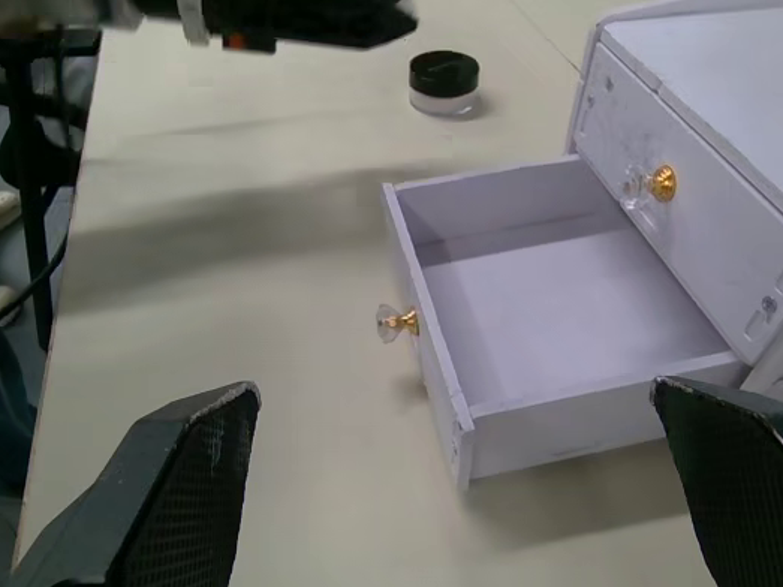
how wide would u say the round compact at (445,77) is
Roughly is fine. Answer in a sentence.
The round compact at (445,77) measures 2 inches across.
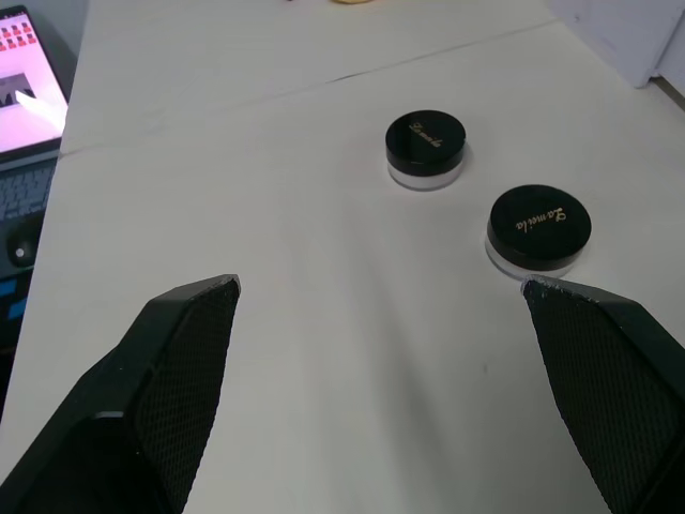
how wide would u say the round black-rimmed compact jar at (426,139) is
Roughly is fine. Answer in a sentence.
The round black-rimmed compact jar at (426,139) measures 2 inches across.
